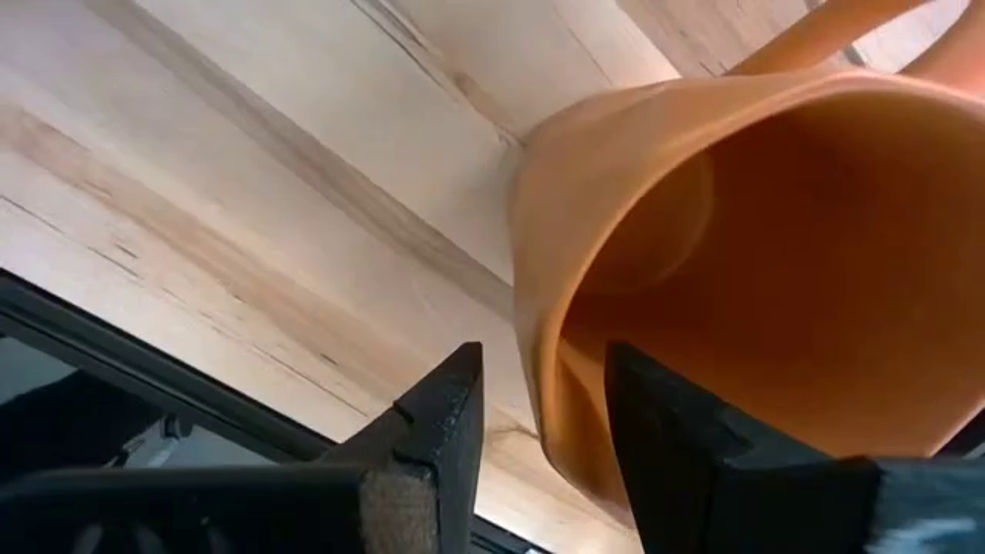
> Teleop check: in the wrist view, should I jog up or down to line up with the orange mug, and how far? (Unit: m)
0.025 meters up
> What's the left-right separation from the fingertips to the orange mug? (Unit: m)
0.060 meters to the right
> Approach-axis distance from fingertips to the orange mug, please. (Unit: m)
0.044 meters
